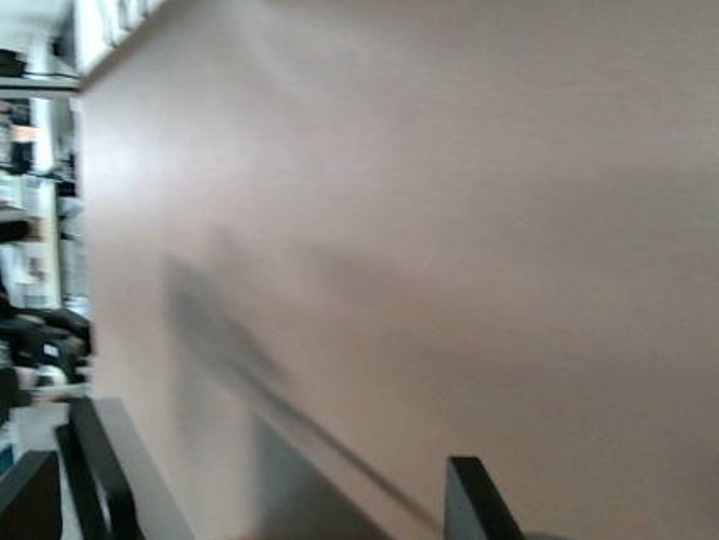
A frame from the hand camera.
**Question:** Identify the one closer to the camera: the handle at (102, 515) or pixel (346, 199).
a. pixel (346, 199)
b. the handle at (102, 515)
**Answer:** b

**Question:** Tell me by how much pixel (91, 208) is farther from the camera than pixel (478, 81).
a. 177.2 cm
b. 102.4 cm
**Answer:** b

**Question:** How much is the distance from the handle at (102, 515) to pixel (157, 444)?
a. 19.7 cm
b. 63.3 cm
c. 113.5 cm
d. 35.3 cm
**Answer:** b

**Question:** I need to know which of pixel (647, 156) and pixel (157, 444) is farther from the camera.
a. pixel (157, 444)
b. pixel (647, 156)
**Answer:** a

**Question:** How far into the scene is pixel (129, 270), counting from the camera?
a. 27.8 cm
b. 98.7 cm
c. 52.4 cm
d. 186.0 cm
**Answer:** b

